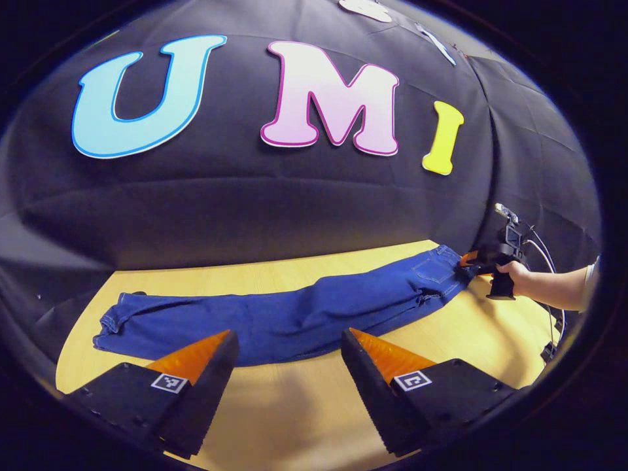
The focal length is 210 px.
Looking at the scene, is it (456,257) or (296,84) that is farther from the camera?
(456,257)

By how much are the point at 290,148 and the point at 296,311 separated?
36.3 cm

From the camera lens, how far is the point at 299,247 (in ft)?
1.777

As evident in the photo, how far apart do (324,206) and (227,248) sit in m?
0.260

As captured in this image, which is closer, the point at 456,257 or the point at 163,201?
the point at 163,201

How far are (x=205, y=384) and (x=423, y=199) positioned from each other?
2.233ft

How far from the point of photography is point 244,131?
1.081 feet

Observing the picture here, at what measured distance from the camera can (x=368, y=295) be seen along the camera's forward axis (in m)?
0.411

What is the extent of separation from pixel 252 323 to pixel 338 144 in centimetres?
44.0

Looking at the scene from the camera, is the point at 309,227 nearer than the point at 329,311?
No

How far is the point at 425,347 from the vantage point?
315mm

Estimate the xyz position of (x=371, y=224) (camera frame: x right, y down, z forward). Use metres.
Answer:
(0.162, -0.034, 0.568)

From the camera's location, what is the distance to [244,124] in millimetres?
322

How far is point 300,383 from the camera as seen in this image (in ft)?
0.809

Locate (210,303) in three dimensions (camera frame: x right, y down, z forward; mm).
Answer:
(-198, 152, 351)

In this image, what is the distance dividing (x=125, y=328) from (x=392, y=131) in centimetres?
75.5

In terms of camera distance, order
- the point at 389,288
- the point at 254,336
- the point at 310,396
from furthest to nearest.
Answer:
the point at 389,288, the point at 254,336, the point at 310,396

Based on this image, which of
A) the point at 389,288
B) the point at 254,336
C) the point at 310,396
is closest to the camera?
the point at 310,396

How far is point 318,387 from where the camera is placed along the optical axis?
0.241 metres

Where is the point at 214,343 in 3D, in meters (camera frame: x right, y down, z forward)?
(-0.067, 0.086, 0.115)

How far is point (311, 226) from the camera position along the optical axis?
20.17 inches

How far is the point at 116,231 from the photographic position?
32.4cm

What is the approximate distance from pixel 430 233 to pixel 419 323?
433 millimetres
